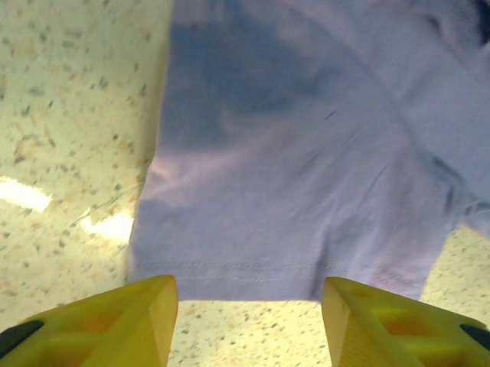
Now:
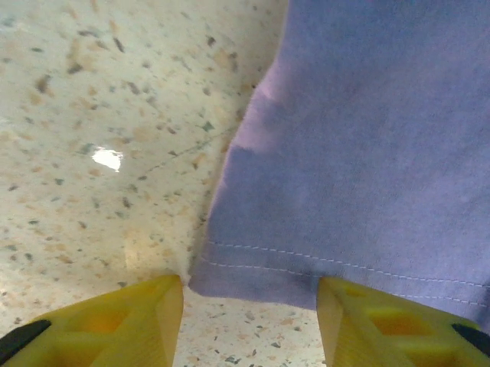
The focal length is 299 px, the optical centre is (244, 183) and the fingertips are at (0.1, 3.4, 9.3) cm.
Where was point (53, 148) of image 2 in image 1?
[2, 212]
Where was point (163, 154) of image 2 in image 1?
[87, 208]
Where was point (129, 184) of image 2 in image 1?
[63, 231]
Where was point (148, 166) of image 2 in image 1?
[76, 217]
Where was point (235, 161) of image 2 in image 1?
[144, 209]
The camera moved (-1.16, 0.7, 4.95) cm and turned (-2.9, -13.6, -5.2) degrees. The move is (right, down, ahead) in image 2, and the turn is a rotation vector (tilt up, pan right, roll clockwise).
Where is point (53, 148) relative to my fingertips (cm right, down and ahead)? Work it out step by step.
Same point in image 1: (2, 212)
Lens distortion: small
Corrected for the turn = (2, 212) rotated by (2.9, 13.6, 5.2) degrees = (102, 178)
Parallax in x = 102 − 53 = 49 px
Pixels from centre = 102 − 244 = -142 px
Depth = (focal length × move right − pixels from centre × move ahead) ÷ parallax = (299 × (-1.16) − (-142) × 4.95) ÷ 49 = (-346.84 − (-702.9)) ÷ 49 = 356.06 ÷ 49 = 7.3 cm
Right of the camera = (x − centre x) × depth ÷ focal length = (53 − 244) × 7.3 ÷ 299 = -4.7 cm
Down from the camera = (y − centre y) × depth ÷ focal length = (148 − 183) × 7.3 ÷ 299 = -0.9 cm
From the fingertips = (right, down, depth) − fingertips = (-4.7, -0.9, 7.3) − (0.1, 3.4, 9.3) = (-4.8, -4.3, -2.0) cm
Between the fingers? no
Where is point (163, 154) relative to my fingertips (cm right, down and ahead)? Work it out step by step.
Same point in image 1: (87, 208)
Lens distortion: small
Corrected for the turn = (87, 208) rotated by (2.9, 13.6, 5.2) degrees = (168, 181)
Parallax in y = 181 − 154 = 27 px
Pixels from centre = 181 − 183 = -2 px
Depth = (focal length × move down − pixels from centre × move ahead) ÷ parallax = (299 × 0.7 − (-2) × 4.95) ÷ 27 = (209.3 − (-9.9)) ÷ 27 = 219.2 ÷ 27 = 8.1 cm
Right of the camera = (x − centre x) × depth ÷ focal length = (163 − 244) × 8.1 ÷ 299 = -2.2 cm
Down from the camera = (y − centre y) × depth ÷ focal length = (154 − 183) × 8.1 ÷ 299 = -0.8 cm
From the fingertips = (right, down, depth) − fingertips = (-2.2, -0.8, 8.1) − (0.1, 3.4, 9.3) = (-2.3, -4.2, -1.2) cm
Between the fingers? no
